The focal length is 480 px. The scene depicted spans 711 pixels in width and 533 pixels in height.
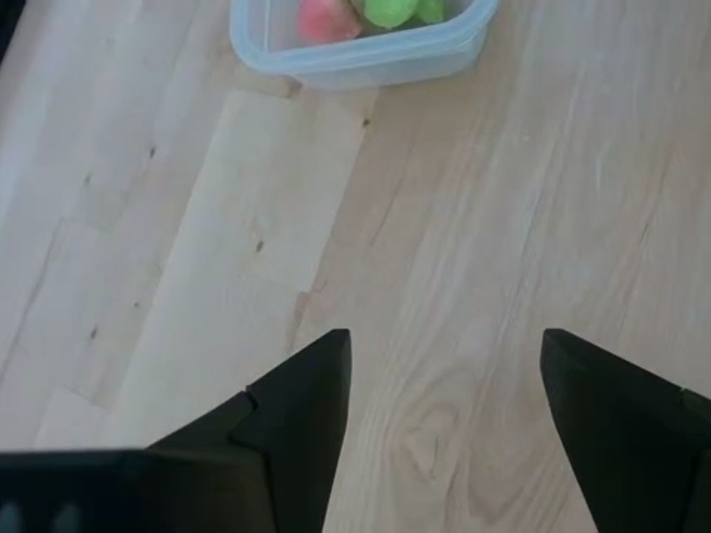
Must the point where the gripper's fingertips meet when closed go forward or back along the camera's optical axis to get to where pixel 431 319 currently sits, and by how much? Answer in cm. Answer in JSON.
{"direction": "forward", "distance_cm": 10.8}

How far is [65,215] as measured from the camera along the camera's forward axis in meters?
0.321

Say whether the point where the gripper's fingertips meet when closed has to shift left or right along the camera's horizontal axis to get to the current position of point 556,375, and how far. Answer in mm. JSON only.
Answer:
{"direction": "right", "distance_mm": 19}

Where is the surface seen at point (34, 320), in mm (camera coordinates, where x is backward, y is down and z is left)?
(-314, 33, 195)

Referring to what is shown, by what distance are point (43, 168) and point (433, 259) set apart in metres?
0.274

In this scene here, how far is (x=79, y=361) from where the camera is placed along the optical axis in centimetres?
29.4

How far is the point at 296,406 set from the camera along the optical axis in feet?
0.230

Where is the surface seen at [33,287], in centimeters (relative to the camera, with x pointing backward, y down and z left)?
(-32.0, 1.4, 20.0)

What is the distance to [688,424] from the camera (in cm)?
5.9

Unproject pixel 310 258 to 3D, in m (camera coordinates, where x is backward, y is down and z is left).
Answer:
(-0.246, -0.004, 0.022)

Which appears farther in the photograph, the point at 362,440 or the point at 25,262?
the point at 25,262

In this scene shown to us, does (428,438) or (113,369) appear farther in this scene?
(113,369)

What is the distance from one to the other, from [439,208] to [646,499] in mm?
170

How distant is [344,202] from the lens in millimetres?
244

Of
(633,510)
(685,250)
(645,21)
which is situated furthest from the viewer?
(645,21)

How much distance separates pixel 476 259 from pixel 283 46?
0.138m

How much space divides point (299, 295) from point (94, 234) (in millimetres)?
149

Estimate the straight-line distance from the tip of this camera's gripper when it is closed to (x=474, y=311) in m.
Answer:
0.105

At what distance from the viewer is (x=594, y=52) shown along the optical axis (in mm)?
208

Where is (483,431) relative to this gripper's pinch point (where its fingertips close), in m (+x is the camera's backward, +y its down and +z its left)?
(-0.090, 0.050, -0.033)

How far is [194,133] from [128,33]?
3.95 inches

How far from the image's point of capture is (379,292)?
22.8 cm

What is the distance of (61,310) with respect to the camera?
0.307 meters

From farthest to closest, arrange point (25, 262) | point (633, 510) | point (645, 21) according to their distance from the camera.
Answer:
point (25, 262), point (645, 21), point (633, 510)

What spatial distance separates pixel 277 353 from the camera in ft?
0.799

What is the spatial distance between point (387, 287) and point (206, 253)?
107mm

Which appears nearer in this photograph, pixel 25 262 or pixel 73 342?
pixel 73 342
